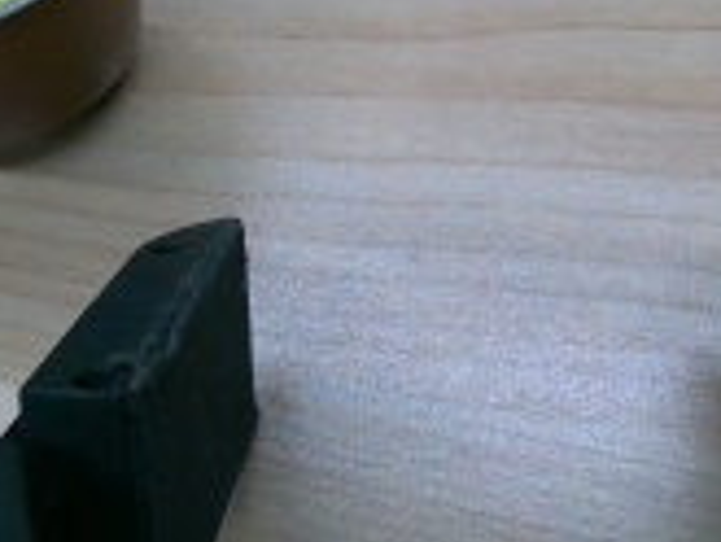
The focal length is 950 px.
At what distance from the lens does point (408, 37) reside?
0.134m

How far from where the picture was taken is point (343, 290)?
11.5 centimetres

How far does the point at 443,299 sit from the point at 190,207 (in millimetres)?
34

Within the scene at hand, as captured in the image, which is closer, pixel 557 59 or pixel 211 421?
pixel 211 421

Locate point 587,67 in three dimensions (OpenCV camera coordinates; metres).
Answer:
(0.032, -0.028, 0.129)

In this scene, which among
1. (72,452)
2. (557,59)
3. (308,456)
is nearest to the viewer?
(72,452)

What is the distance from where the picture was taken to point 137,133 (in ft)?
0.420

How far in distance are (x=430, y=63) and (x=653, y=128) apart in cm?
3.2

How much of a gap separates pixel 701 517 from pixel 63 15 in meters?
0.086

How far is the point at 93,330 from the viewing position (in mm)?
73

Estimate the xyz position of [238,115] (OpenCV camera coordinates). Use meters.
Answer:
(-0.016, -0.021, 0.129)

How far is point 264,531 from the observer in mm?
102

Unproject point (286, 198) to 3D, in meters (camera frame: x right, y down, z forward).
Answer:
(-0.009, -0.009, 0.122)

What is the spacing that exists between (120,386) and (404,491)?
46 millimetres

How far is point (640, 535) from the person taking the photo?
0.099 m

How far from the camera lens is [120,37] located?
0.119m

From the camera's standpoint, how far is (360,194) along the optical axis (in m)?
0.122

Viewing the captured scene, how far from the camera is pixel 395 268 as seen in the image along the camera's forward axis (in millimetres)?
116

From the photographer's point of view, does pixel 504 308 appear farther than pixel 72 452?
Yes

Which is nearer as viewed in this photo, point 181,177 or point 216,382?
point 216,382

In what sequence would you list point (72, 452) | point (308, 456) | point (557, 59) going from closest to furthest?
point (72, 452), point (308, 456), point (557, 59)

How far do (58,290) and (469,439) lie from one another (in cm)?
5.3
